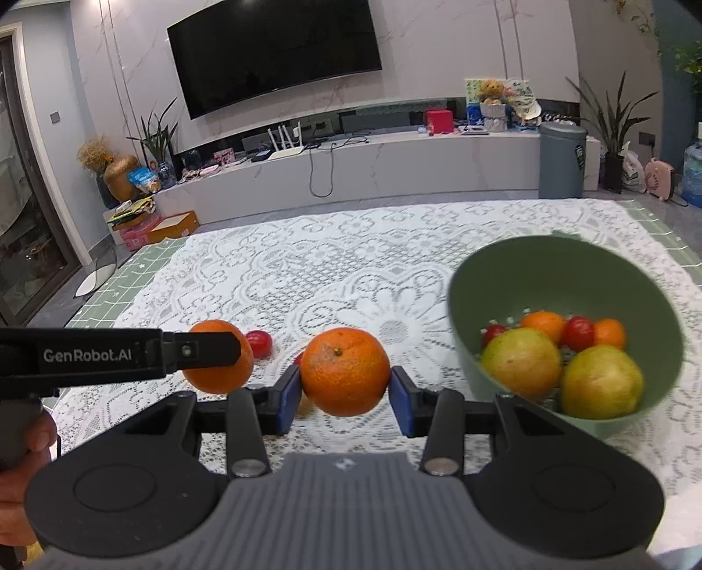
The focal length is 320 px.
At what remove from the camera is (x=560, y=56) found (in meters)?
1.216

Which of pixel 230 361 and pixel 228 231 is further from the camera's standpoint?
pixel 228 231

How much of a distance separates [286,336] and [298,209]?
62.18 inches

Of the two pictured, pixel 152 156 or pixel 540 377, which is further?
pixel 152 156

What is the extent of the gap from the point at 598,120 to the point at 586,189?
46.1cm

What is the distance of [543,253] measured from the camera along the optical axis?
271 mm

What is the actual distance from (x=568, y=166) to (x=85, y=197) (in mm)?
3350

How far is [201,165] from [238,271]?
1.993m

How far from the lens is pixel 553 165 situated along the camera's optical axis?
127.3 cm

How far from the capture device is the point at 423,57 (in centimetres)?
143.5

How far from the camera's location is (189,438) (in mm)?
70

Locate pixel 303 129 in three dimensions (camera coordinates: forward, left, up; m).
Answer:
(1.790, 0.253, 0.994)

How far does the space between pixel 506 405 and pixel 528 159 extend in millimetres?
1818

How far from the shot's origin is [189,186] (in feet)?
6.121

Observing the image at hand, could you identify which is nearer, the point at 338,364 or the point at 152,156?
the point at 338,364

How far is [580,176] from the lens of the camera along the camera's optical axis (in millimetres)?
1225

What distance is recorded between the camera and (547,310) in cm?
28.9

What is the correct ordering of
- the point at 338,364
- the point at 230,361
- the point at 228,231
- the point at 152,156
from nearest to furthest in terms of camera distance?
the point at 338,364, the point at 230,361, the point at 228,231, the point at 152,156

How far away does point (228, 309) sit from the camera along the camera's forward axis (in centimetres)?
42.0

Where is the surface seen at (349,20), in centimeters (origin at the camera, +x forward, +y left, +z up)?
(129.0, -1.8, 145.3)

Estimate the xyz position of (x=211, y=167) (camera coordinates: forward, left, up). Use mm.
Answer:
(1866, 854, 816)

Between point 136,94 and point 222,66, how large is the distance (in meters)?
0.793

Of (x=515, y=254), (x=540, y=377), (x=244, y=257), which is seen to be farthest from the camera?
(x=244, y=257)
